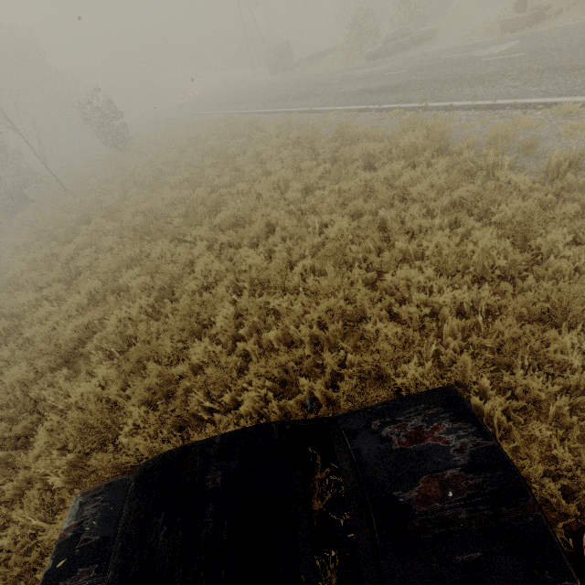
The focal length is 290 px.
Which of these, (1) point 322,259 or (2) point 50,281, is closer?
(1) point 322,259

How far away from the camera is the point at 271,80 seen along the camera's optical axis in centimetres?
3114

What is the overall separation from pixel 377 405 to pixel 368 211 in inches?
186

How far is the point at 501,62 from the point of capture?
32.9ft

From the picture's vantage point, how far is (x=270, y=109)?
18.7m

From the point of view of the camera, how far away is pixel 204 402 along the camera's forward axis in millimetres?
3971

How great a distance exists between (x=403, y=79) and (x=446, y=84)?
310cm

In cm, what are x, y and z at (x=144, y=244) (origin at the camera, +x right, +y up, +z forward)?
(-447, 145, 885)

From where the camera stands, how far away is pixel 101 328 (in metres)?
6.34

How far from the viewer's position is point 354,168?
7910 mm

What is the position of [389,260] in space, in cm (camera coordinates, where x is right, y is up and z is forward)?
(170, 57, 509)

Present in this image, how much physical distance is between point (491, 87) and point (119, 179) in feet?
56.2

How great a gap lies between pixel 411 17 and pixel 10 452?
97.0ft

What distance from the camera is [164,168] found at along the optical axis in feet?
50.2

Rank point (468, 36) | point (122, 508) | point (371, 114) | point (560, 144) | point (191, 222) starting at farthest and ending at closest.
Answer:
point (468, 36) > point (371, 114) > point (191, 222) > point (560, 144) > point (122, 508)

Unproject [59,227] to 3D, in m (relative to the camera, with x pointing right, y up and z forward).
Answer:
(-11.46, 3.22, 14.41)

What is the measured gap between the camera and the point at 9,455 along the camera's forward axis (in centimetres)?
475

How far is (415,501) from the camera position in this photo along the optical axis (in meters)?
2.12

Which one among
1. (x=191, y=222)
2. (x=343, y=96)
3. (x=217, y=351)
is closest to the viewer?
(x=217, y=351)

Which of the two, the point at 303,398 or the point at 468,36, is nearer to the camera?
the point at 303,398

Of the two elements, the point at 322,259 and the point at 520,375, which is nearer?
the point at 520,375

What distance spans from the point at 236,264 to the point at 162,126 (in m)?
33.5
